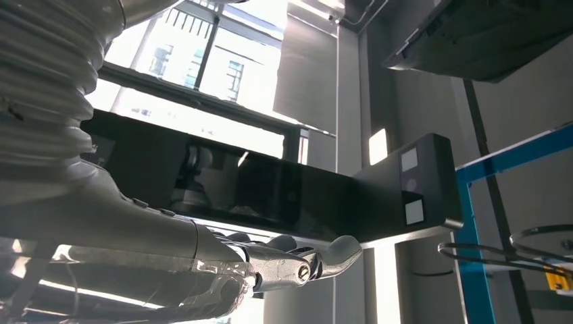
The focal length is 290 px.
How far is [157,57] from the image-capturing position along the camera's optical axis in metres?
2.966

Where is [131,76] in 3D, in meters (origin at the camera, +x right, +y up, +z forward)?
(-1.428, 0.823, 2.672)

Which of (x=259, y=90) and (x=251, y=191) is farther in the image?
(x=259, y=90)

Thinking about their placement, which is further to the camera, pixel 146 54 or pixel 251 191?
pixel 146 54

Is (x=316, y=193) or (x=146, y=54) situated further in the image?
(x=146, y=54)

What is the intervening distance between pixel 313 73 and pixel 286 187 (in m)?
3.477

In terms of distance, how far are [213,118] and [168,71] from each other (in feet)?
2.186

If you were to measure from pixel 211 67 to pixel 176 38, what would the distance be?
0.473 m

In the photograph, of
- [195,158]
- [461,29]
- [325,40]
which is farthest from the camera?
[325,40]

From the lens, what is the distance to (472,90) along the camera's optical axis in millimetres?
2369

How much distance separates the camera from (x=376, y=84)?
12.598ft

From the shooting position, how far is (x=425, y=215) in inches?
17.05

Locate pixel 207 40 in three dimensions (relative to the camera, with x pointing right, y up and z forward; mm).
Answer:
(-894, 1423, 3286)

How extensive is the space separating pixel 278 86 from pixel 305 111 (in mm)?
435

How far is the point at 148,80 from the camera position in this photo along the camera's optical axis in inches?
107.00

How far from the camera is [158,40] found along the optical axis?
303.2 cm

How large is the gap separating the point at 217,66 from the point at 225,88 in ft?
0.919

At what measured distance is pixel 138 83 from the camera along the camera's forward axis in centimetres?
271.2

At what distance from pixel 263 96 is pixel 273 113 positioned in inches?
9.12

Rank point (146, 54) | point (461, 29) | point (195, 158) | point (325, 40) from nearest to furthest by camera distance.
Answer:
1. point (195, 158)
2. point (461, 29)
3. point (146, 54)
4. point (325, 40)

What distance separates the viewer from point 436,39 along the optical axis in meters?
1.049

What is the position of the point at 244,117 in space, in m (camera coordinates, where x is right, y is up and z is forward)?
(-0.437, 0.516, 3.111)

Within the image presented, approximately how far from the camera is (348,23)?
4.257 m
